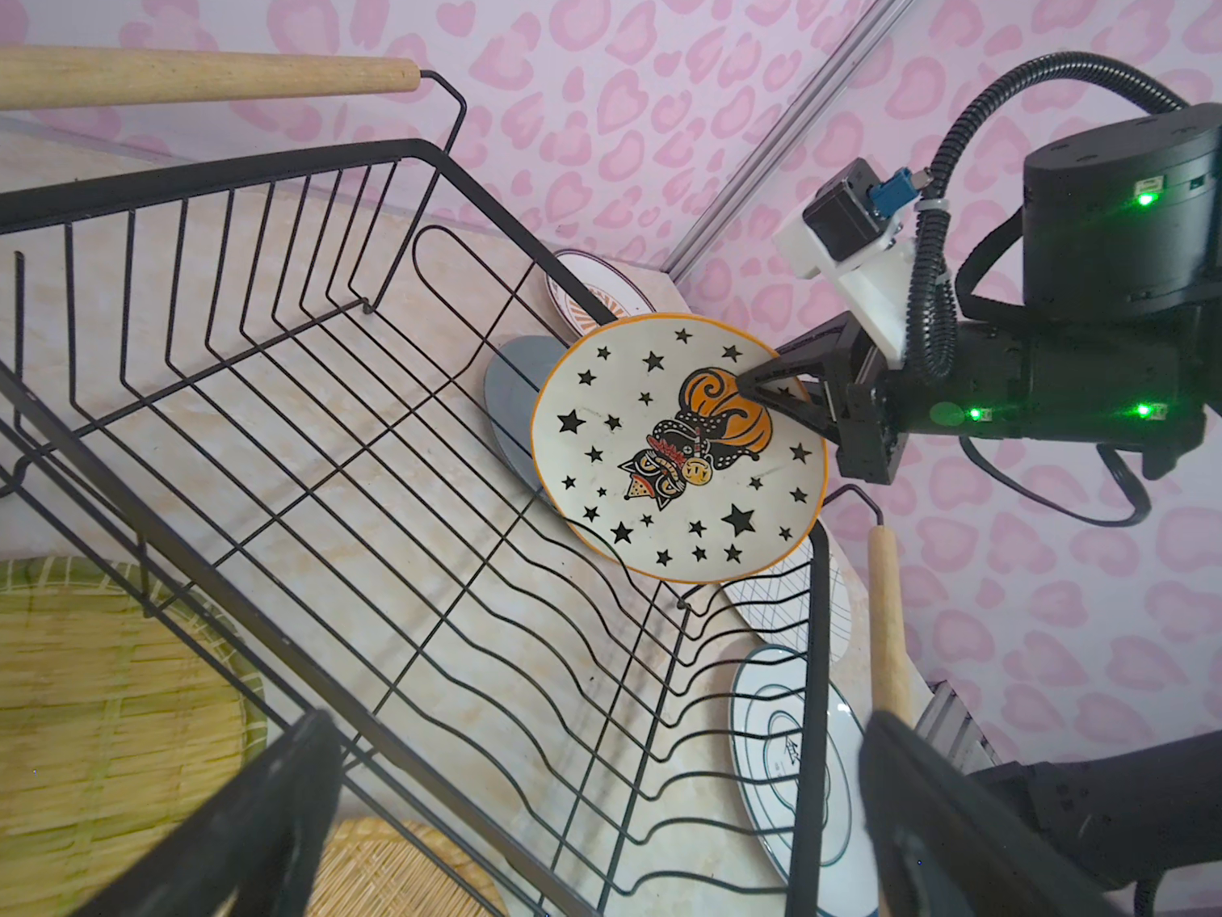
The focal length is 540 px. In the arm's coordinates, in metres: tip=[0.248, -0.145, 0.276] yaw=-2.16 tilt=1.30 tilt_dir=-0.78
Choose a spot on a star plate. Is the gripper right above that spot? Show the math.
Star plate: at (678, 451)
Going straight down, the gripper lands at: (264, 911)
Offset right in the picture: about 0.170 m
Offset up in the picture: about 0.250 m
Picture right, in the arm's axes = (cos(yaw), sin(yaw)) = (cos(-2.16), sin(-2.16)) = (-0.556, -0.831)
Picture up, in the arm's axes = (-sin(yaw), cos(yaw)) = (0.831, -0.556)
Move = offset right * picture right + offset up * picture up = 0.170 * (-0.556, -0.831) + 0.250 * (0.831, -0.556) = (0.113, -0.280) m
New position = tip + move = (0.248, -0.145) + (0.113, -0.280) = (0.361, -0.425) m
Length of the move = sqrt(0.113^2 + (-0.280)^2) = 0.302 m
Lined up (within 0.02 m)? 0.302 >= 0.02, so no
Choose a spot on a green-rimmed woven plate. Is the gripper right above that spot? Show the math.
Green-rimmed woven plate: at (7, 704)
Going straight down, the gripper lands at: (264, 911)
Offset right in the picture: about -0.129 m
Offset up in the picture: about 0.059 m
Picture right, in the arm's axes = (cos(yaw), sin(yaw)) = (cos(-2.16), sin(-2.16)) = (-0.556, -0.831)
Picture up, in the arm's axes = (-sin(yaw), cos(yaw)) = (0.831, -0.556)
Move = offset right * picture right + offset up * picture up = -0.129 * (-0.556, -0.831) + 0.059 * (0.831, -0.556) = (0.121, 0.074) m
New position = tip + move = (0.248, -0.145) + (0.121, 0.074) = (0.369, -0.071) m
Length of the move = sqrt(0.121^2 + 0.074^2) = 0.142 m
Lined up (within 0.02 m)? 0.142 >= 0.02, so no
